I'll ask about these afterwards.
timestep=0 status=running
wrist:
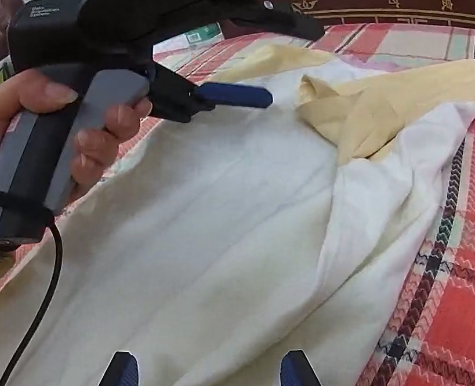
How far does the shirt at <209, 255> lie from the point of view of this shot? 19.5 cm
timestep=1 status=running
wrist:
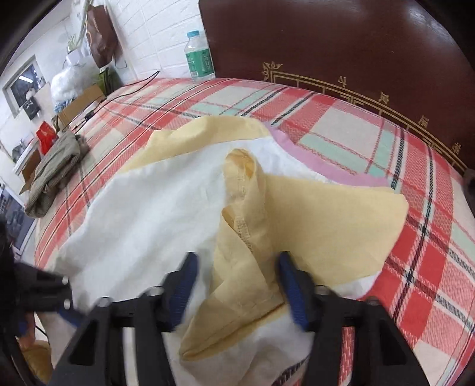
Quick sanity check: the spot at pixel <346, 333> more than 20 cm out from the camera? No
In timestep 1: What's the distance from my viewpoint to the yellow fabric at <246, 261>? 9.8 cm
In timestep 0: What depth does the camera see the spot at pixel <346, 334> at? 13.2 cm
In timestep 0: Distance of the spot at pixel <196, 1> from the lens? 16.4 cm
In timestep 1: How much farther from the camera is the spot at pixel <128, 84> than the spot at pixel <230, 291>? 58.5 cm
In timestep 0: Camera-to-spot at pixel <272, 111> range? 27.4 cm
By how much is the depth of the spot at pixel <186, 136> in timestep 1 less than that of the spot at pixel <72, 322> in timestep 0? 2.9 cm
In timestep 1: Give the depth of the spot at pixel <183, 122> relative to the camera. 24.8 cm
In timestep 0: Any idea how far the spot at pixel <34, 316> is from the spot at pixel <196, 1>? 22.4 cm
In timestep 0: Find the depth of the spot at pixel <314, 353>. 13.1 cm
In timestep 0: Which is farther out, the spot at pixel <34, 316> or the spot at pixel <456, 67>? The spot at pixel <456, 67>
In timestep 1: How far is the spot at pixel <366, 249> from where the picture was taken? 10.2 cm
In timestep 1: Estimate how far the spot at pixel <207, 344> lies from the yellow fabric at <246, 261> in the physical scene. 5.6 cm
